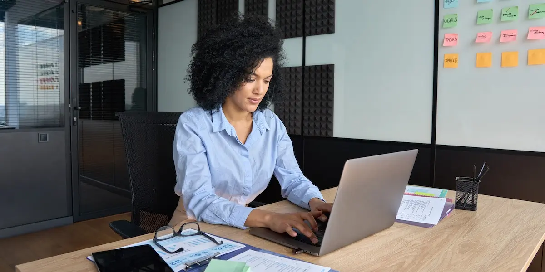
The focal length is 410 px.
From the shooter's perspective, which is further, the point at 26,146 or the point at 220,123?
the point at 26,146

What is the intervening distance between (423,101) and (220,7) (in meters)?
2.14

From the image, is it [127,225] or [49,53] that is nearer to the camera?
[127,225]

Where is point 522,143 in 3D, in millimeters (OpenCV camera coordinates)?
(1344, 38, 2186)

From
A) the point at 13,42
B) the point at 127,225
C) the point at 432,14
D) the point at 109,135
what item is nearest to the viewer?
the point at 127,225

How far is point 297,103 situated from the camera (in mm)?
3158

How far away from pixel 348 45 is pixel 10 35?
111 inches

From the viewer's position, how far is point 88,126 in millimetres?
4016

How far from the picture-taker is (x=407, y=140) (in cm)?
261

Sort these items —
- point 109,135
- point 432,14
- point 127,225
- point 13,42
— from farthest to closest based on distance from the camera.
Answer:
point 109,135 > point 13,42 > point 432,14 > point 127,225

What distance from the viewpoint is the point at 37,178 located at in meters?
3.65

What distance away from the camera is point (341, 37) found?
289 centimetres

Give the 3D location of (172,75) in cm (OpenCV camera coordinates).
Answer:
(-106, -65, 433)

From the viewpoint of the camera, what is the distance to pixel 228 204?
1.26 meters

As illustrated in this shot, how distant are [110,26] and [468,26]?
10.8ft

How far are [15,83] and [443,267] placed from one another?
3736 millimetres

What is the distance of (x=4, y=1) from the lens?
339cm

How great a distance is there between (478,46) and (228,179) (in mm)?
1668

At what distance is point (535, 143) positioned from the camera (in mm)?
2148

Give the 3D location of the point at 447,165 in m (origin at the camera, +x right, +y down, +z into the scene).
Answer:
(1.06, 0.18, 2.47)

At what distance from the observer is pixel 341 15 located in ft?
9.46

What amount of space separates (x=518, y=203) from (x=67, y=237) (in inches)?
134

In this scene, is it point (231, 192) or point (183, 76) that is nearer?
point (231, 192)
